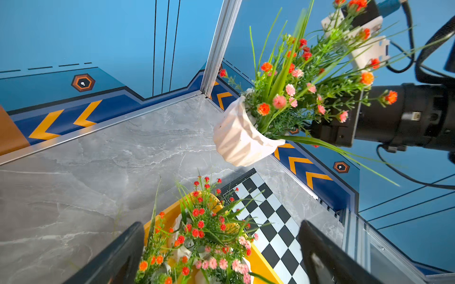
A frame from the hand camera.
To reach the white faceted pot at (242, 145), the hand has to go right.
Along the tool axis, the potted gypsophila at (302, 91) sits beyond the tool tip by ninety-three millimetres.
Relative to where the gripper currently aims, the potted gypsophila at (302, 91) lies seventy-six millimetres right and fifty-eight millimetres up.
